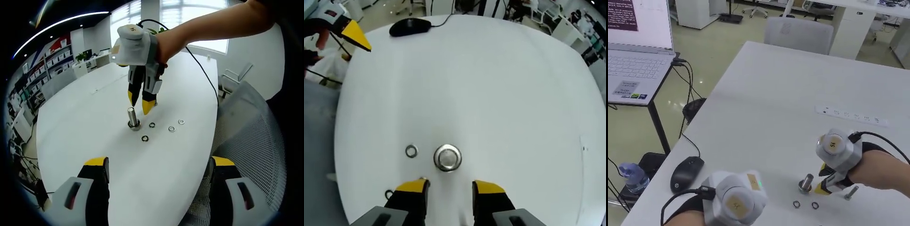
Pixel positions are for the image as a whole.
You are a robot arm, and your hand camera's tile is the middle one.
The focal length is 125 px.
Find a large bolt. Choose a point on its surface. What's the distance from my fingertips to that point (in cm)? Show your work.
Where the fingertips would meet: pixel (448, 184), depth ≈ 12.5 cm
Large bolt: pixel (447, 158), depth ≈ 16.1 cm
Ahead = object depth - fingertip depth = 16.1 - 12.5 = 3.6 cm
Right of the fingertips ≈ 0.0 cm
Down from the fingertips ≈ -2.1 cm
Straight-line distance = √(ahead² + right² + down²) = √(3.6² + 0.0² + (-2.1)²) = 4.2 cm
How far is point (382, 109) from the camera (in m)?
0.193
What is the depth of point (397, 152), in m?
0.176
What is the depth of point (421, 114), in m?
0.190
